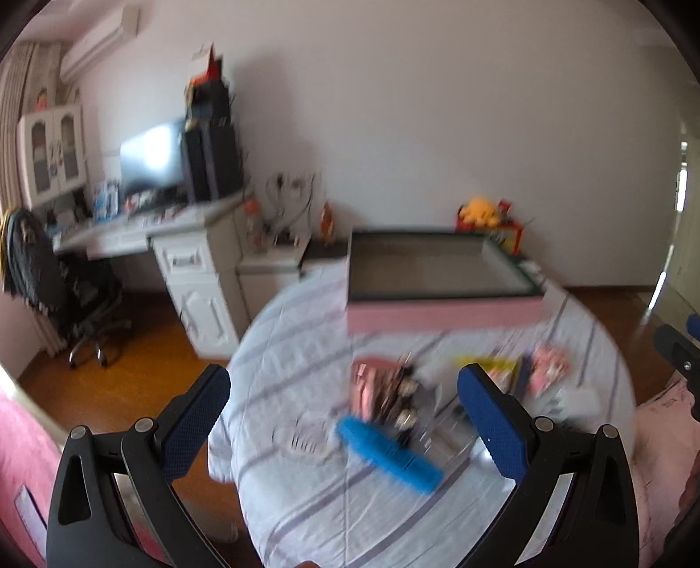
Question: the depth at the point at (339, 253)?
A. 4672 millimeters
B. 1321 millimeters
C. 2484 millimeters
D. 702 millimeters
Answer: B.

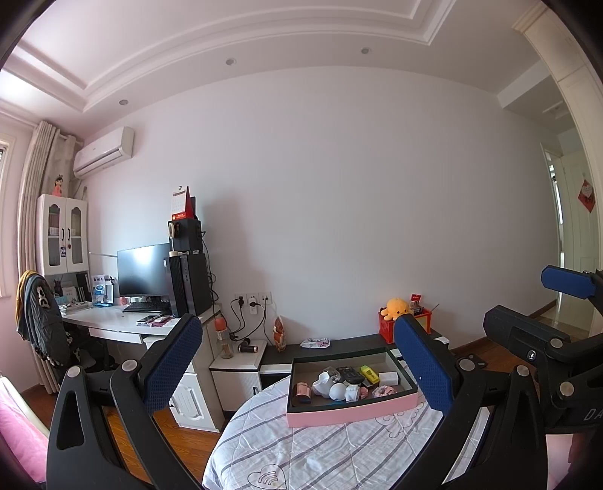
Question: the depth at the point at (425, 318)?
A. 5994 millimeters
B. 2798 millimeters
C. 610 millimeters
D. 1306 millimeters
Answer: D.

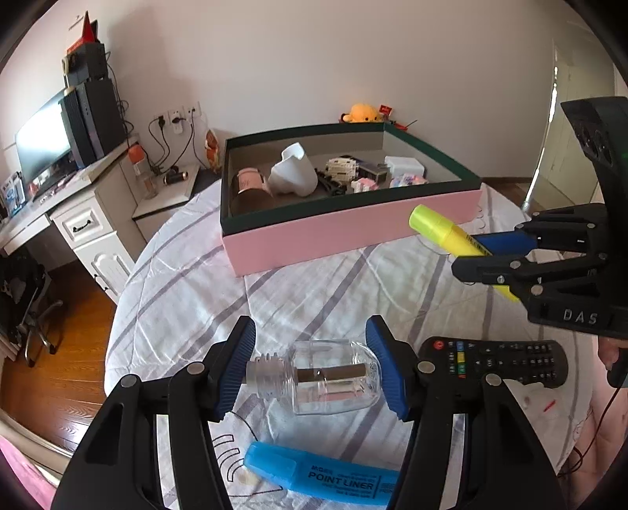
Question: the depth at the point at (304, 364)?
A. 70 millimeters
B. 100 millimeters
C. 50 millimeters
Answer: B.

